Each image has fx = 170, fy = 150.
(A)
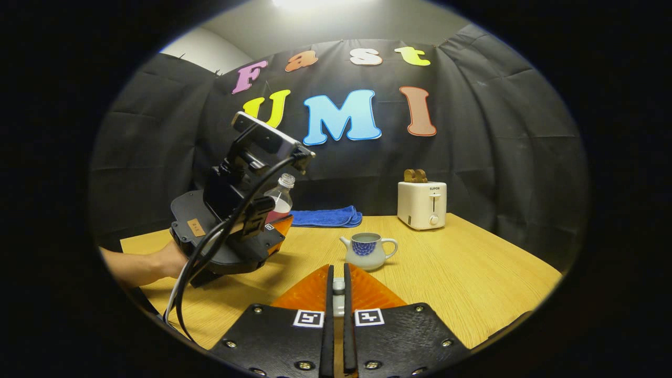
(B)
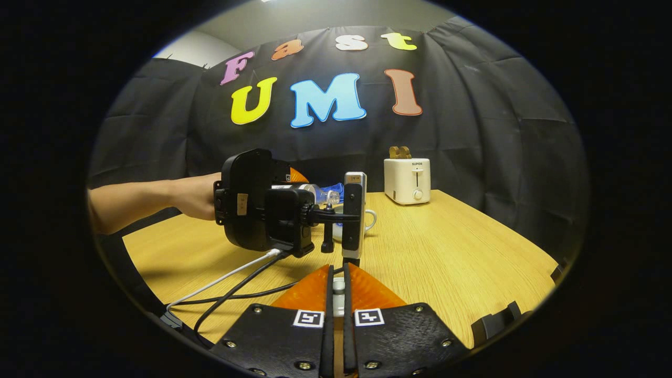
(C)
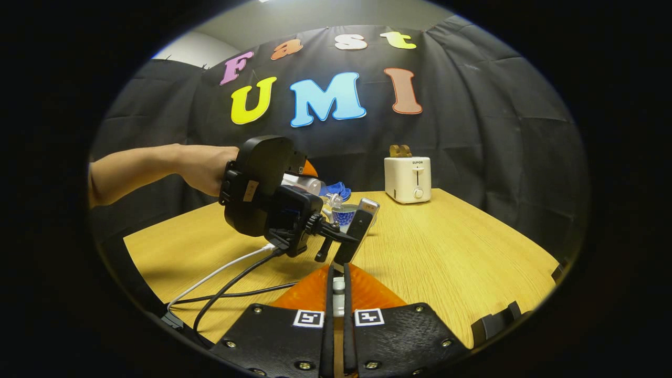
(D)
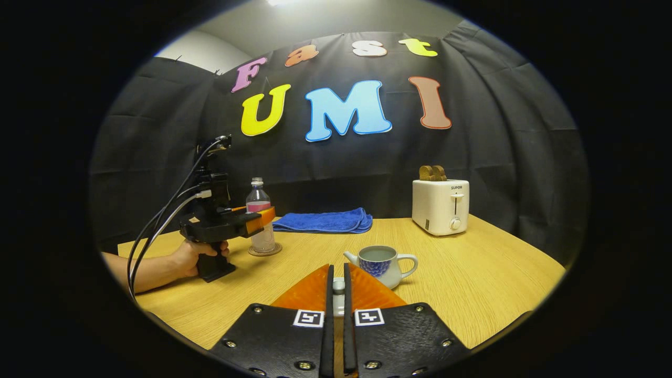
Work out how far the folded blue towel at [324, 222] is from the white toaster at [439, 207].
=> approx. 35.3 cm
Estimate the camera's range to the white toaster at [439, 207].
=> approx. 36.8 cm
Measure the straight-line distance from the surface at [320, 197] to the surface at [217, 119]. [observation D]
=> approx. 78.9 cm
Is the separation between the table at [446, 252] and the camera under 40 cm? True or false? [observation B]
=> true
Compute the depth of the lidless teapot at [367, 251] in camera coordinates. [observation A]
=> approx. 27.3 cm
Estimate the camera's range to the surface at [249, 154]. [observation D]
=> approx. 68.6 cm
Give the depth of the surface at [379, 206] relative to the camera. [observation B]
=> approx. 53.1 cm
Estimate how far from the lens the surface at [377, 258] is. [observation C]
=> approx. 24.6 cm
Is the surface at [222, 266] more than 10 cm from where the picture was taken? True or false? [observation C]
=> true
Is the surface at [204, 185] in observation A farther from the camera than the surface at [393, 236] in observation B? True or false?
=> true
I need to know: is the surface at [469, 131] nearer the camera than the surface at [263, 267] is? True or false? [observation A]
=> false
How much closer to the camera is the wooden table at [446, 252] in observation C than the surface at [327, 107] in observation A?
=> 46.9 cm
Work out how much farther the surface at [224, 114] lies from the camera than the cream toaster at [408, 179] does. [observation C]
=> approx. 18.7 cm
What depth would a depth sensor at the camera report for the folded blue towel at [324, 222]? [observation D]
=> approx. 54.1 cm
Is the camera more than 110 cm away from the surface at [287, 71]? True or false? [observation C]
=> false
